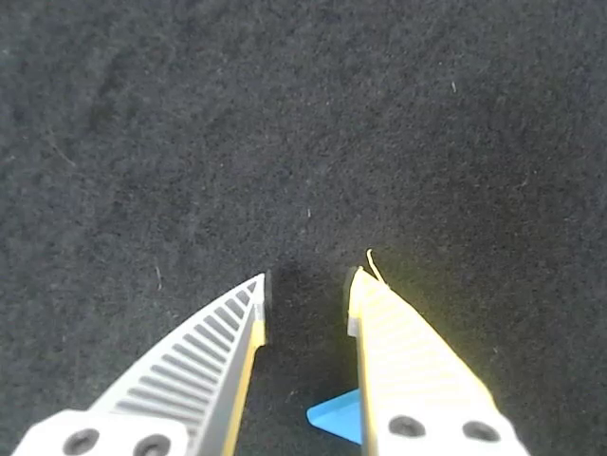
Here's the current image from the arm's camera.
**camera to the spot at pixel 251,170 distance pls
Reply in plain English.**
About 123 millimetres from the camera.

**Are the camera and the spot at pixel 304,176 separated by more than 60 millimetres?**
yes

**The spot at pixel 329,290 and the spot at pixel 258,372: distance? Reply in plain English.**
Looks like 33 millimetres.

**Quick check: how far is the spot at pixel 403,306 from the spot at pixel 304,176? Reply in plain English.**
roughly 45 millimetres

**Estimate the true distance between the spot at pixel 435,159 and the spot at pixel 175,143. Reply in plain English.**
Best guess: 76 millimetres.

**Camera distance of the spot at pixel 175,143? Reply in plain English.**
Looks like 120 millimetres.

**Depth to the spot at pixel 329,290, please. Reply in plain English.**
Around 130 millimetres.

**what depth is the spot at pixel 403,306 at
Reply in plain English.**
Estimated at 108 millimetres.

